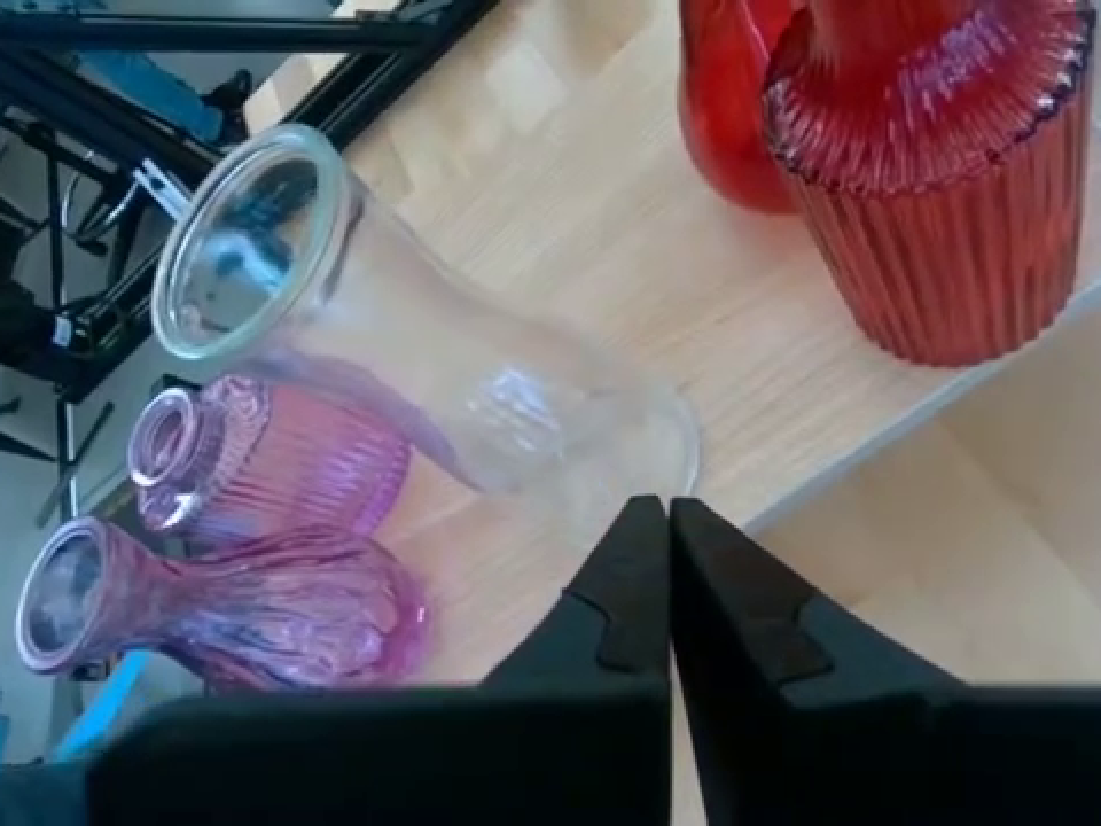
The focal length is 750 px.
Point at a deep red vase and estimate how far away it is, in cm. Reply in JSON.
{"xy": [927, 90], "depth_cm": 12.3}
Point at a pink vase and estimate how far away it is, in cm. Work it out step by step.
Pixel: (290, 611)
Edges: (22, 598), (425, 613)
Span in pixels = sqrt((425 - 22)**2 + (613 - 598)**2) = 403 px
True span ~ 11.1 cm
Distance = focal length * true span / span in pixels = 750 * 11.1 / 403 = 20.7 cm
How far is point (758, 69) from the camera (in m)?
0.197
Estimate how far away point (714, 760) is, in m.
0.079
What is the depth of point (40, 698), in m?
1.863
